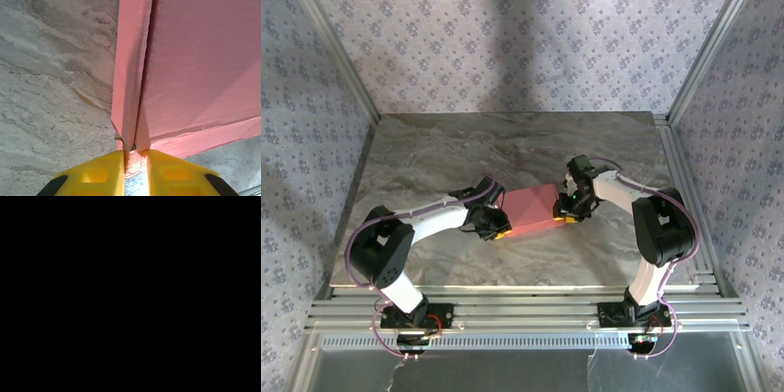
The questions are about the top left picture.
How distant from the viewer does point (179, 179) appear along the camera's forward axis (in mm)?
72

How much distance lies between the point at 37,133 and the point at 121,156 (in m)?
0.05

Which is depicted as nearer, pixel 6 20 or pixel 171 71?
pixel 6 20

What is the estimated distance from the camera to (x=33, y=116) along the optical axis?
84 millimetres

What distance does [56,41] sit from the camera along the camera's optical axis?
0.238 ft

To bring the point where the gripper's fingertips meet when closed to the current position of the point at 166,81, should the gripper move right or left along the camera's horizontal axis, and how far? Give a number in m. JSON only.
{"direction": "right", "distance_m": 0.017}

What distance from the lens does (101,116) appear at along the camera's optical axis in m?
0.10

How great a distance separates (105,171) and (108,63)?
54 millimetres

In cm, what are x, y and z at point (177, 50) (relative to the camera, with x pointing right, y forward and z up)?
(2.2, 7.7, 2.3)

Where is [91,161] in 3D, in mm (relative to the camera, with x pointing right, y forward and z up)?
(-20, 75, -30)

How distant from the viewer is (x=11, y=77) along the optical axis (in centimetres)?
7.2

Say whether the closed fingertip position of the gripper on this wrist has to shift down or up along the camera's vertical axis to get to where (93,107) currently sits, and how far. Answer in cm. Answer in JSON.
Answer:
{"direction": "up", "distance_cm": 2.9}

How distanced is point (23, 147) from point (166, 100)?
0.280ft

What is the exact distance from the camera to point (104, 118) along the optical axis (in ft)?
0.34

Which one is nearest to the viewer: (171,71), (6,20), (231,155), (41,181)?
(6,20)

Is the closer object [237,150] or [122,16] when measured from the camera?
[122,16]

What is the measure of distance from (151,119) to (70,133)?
0.05m

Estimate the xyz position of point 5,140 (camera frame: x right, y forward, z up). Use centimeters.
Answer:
(-6.7, 8.3, -2.2)

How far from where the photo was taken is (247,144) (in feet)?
0.76

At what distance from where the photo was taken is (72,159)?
108mm

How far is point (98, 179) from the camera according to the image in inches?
2.85

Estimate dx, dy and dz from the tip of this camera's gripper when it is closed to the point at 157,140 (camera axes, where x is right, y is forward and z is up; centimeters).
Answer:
(1.5, 1.2, 0.8)

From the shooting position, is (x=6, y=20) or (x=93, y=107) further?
(x=93, y=107)

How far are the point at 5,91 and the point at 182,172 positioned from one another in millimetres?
88

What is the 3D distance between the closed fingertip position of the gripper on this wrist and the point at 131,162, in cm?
1.3

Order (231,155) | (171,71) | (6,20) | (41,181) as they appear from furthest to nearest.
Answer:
1. (231,155)
2. (41,181)
3. (171,71)
4. (6,20)

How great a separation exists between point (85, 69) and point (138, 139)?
0.164 ft
